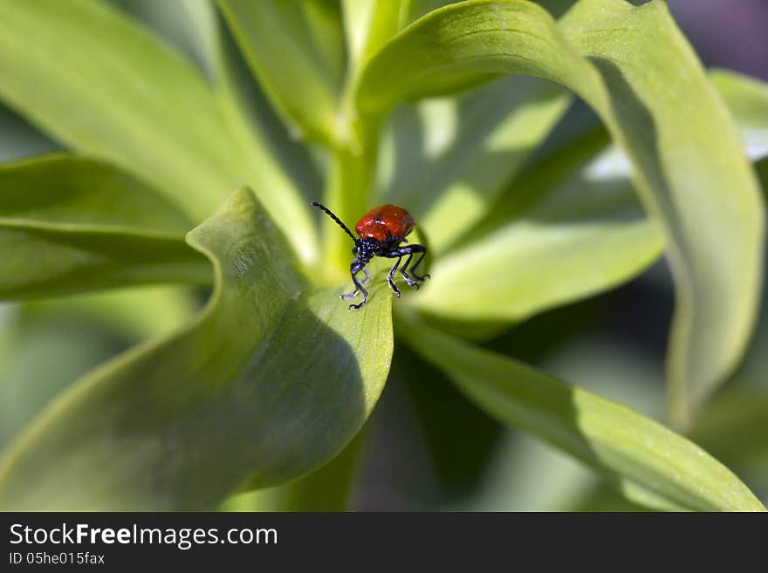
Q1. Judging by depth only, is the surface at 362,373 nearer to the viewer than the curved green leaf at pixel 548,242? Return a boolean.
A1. True

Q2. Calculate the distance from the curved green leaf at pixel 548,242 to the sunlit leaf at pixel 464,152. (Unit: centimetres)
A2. 1

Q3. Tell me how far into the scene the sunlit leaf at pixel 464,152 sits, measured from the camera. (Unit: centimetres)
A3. 11

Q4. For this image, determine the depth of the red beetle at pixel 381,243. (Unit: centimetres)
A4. 9

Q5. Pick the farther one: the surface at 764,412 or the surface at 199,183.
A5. surface at 764,412

